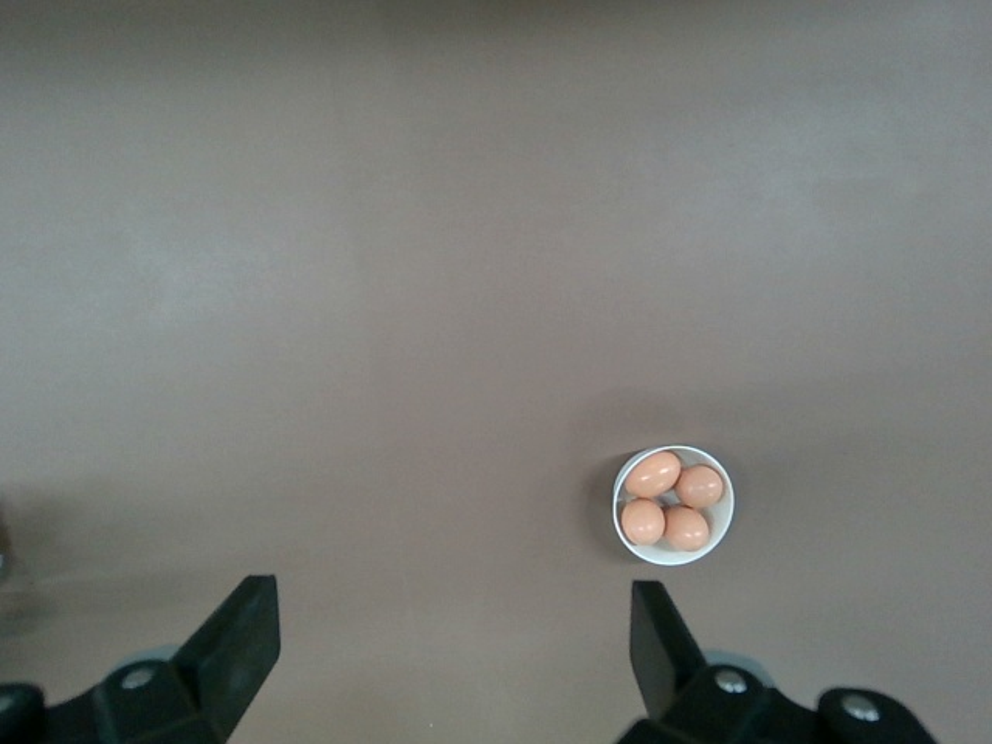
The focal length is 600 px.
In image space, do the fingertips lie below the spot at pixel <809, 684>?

No

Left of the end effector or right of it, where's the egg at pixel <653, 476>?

Right

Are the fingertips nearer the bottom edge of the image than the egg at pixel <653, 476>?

Yes

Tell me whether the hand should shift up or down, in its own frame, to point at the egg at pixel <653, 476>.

Down

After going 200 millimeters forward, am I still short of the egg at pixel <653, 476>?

Yes

